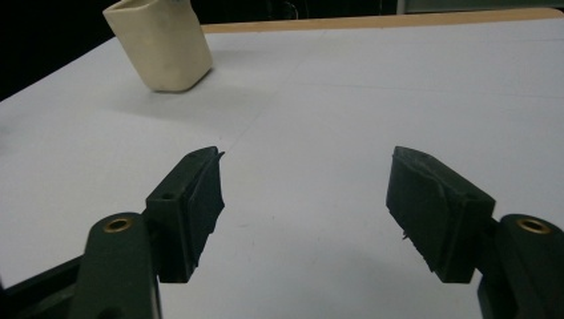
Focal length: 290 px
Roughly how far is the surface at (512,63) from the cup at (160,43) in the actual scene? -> About 36.6 cm apart.
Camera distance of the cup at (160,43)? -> The camera is 32.7 cm from the cup at (160,43).
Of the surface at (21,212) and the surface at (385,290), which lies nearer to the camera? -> Looks like the surface at (385,290).
